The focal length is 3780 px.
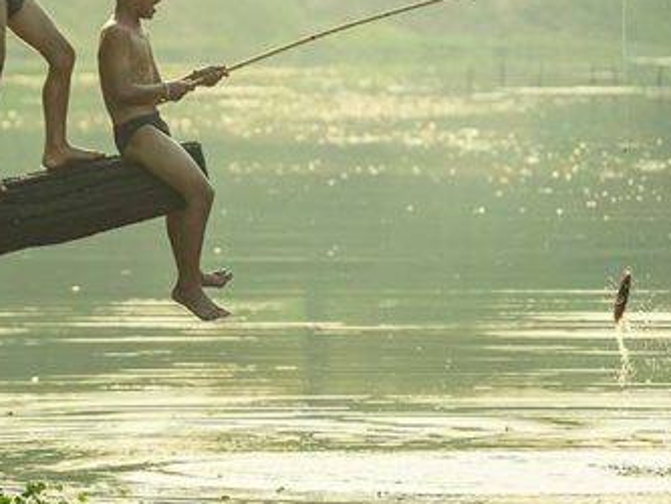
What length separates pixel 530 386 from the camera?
30990 mm

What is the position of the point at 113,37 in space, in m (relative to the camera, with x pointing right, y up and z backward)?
(-1.11, 1.08, -18.95)

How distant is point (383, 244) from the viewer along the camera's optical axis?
172 ft

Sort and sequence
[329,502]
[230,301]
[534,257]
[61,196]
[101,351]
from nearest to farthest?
[61,196]
[329,502]
[101,351]
[230,301]
[534,257]

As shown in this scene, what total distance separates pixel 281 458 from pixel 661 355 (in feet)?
29.4

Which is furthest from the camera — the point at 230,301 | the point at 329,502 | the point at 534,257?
the point at 534,257

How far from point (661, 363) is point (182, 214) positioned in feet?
47.1

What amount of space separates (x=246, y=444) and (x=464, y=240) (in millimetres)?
26775

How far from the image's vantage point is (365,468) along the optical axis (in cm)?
2506

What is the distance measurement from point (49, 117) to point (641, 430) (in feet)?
30.4

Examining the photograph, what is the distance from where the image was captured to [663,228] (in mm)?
55204

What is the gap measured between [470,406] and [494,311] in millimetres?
10512

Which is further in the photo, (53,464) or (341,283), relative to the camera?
(341,283)

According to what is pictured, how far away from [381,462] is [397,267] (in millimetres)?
22200

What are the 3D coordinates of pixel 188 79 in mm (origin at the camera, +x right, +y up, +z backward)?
(-705, 825, -18105)

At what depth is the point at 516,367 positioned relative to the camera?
3279 cm

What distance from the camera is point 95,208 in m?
19.0

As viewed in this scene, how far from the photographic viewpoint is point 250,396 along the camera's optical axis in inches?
1191

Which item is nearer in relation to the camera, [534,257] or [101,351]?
[101,351]

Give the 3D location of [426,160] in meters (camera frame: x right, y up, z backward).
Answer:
(1.91, 1.94, -79.79)

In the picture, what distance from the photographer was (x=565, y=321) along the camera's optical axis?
38126 mm

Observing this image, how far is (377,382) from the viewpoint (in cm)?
3176

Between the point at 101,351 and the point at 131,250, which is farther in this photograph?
the point at 131,250
